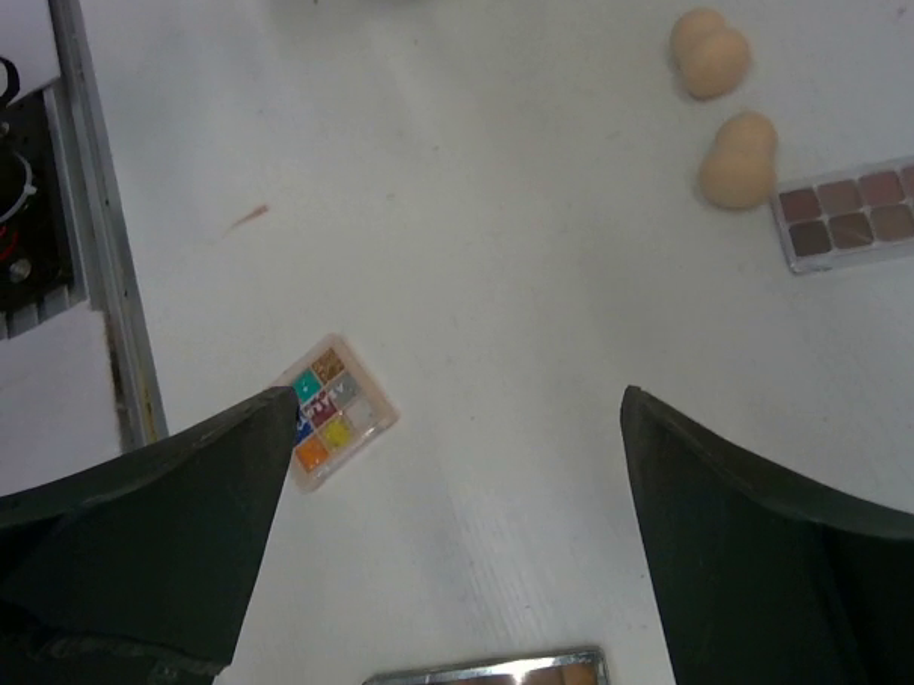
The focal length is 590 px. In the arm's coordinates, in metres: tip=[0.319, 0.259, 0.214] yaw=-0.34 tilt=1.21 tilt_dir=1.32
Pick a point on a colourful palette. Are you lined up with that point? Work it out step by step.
Colourful palette: pixel (347, 409)
Going straight down, the gripper lands at: (554, 468)
Offset right in the image ~ -0.128 m
Offset up in the image ~ 0.038 m
Image right, in the arm's axes = (cos(yaw), sin(yaw)) = (cos(-0.34), sin(-0.34)) = (0.943, -0.333)
Image up, in the arm's axes = (-sin(yaw), cos(yaw)) = (0.333, 0.943)
Move = offset right * image right + offset up * image up = -0.128 * (0.943, -0.333) + 0.038 * (0.333, 0.943) = (-0.108, 0.078) m
Target = tip + move = (0.319, 0.259) + (-0.108, 0.078) = (0.211, 0.337) m
Length of the move = sqrt((-0.108)**2 + 0.078**2) = 0.133 m
Lined up (within 0.02 m)? 0.133 >= 0.02, so no
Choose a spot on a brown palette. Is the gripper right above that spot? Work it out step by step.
Brown palette: pixel (902, 205)
Going straight down, the gripper lands at: (554, 468)
Offset right in the image ~ 0.192 m
Offset up in the image ~ 0.133 m
Image right, in the arm's axes = (cos(yaw), sin(yaw)) = (cos(-0.34), sin(-0.34)) = (0.943, -0.333)
Image up, in the arm's axes = (-sin(yaw), cos(yaw)) = (0.333, 0.943)
Move = offset right * image right + offset up * image up = 0.192 * (0.943, -0.333) + 0.133 * (0.333, 0.943) = (0.225, 0.061) m
Target = tip + move = (0.319, 0.259) + (0.225, 0.061) = (0.544, 0.320) m
Length of the move = sqrt(0.225**2 + 0.061**2) = 0.233 m
Lined up (within 0.02 m)? 0.233 >= 0.02, so no
